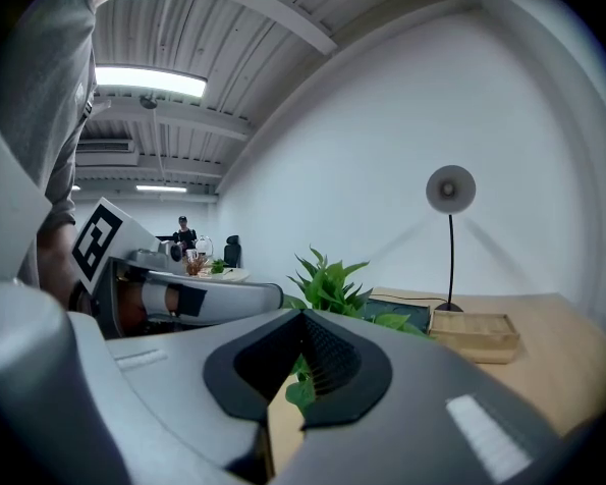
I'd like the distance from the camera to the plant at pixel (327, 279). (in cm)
21.2 cm
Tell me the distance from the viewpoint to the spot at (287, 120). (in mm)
1429 mm
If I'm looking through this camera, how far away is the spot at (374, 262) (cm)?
88.6 cm
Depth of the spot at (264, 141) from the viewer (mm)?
1815 mm
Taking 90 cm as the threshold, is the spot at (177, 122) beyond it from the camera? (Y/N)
Y
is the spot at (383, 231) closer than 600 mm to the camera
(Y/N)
N
